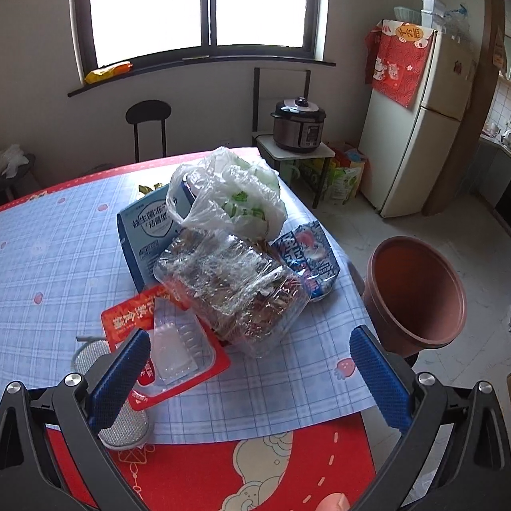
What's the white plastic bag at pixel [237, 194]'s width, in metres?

It measures about 0.168 metres.

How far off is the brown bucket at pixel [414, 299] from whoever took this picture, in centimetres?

About 53.2 centimetres from the camera.

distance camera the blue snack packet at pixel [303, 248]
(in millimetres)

Its depth is about 358 millimetres.

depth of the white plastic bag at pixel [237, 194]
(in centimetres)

33.2 centimetres or so.

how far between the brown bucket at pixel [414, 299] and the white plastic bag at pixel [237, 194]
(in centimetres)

Around 53.1 centimetres.

